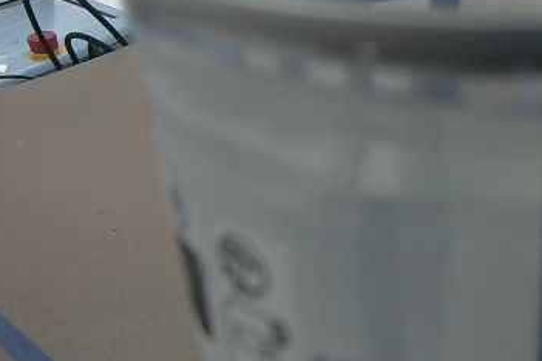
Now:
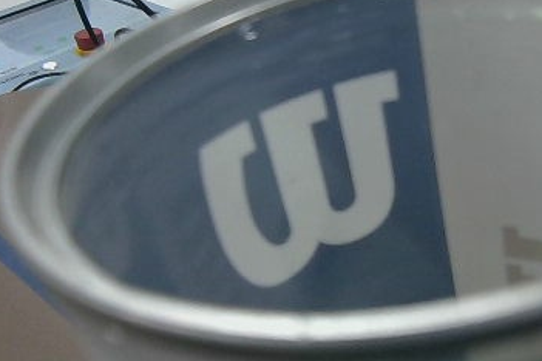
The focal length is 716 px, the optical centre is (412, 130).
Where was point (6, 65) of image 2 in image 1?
out of view
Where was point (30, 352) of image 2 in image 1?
out of view
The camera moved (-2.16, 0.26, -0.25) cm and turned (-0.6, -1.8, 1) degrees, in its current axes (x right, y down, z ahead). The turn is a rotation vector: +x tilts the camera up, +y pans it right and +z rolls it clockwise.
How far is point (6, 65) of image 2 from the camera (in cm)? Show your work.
Match in image 1: out of view, so can't triangulate
Depth ≈ 75.9 cm
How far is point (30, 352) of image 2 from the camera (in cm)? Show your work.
Match in image 1: out of view, so can't triangulate
Depth ≈ 31.8 cm
